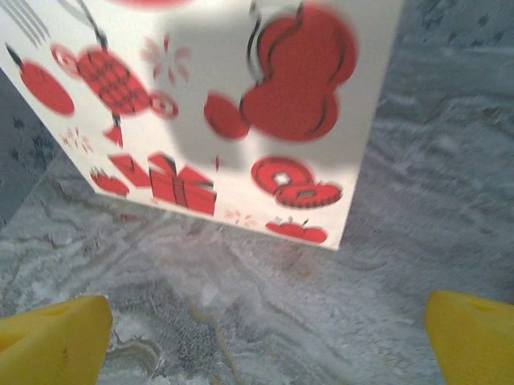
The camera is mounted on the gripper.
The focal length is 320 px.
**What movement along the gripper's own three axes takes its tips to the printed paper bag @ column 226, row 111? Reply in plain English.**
In the tool frame, the printed paper bag is offset from the fingertips by 0.7 inches to the left, 1.7 inches up and 3.0 inches forward.

